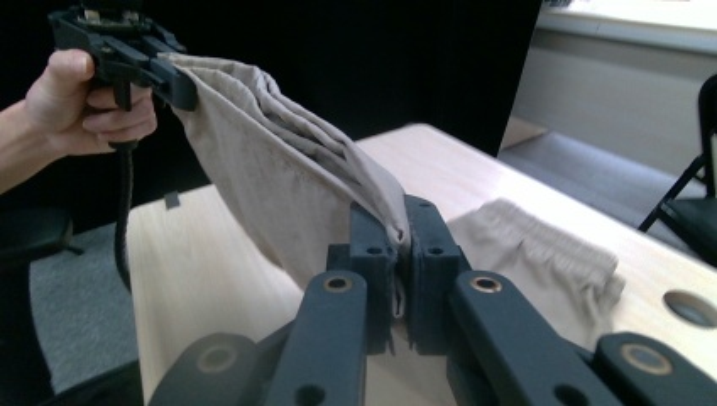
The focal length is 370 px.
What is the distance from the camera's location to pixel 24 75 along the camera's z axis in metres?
1.060

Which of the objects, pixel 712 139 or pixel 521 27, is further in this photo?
pixel 521 27

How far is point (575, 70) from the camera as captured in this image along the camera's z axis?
1565 mm

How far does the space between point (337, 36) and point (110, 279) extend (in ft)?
4.034

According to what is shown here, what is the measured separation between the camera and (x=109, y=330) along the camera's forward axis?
1173mm

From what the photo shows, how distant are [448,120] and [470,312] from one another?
1.636 meters

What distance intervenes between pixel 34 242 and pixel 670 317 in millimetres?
687

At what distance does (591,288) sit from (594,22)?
1.485 m

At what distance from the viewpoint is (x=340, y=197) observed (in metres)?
0.129

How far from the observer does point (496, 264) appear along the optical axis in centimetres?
42.0

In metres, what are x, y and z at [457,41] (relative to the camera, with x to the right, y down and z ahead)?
(0.392, -0.634, 1.442)

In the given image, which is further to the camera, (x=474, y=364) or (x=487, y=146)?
(x=487, y=146)

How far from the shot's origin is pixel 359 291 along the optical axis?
0.224 ft

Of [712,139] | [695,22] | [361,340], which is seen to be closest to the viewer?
[361,340]

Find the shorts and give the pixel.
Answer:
(288, 185)

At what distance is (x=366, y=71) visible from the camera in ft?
4.798

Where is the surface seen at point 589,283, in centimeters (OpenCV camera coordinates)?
(24.6, 8.6, 38.9)

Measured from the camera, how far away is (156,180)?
4.550ft
